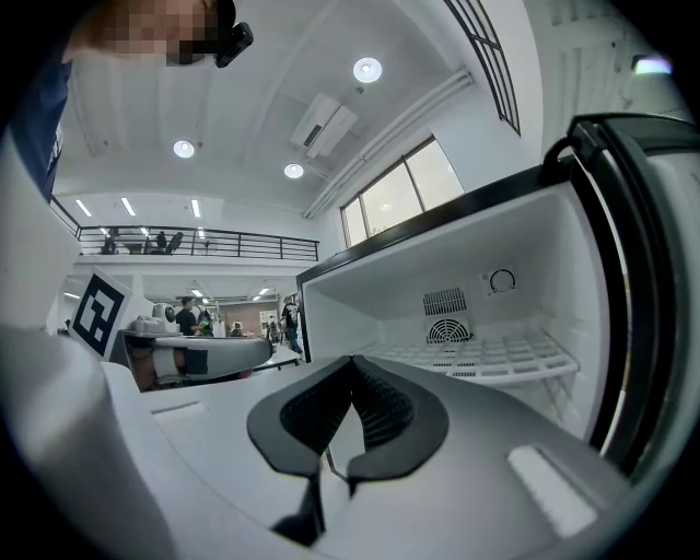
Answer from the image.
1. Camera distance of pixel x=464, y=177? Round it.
Around 212 centimeters.
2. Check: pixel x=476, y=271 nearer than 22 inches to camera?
Yes
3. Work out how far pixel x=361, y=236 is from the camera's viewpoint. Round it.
Approximately 435 centimeters.
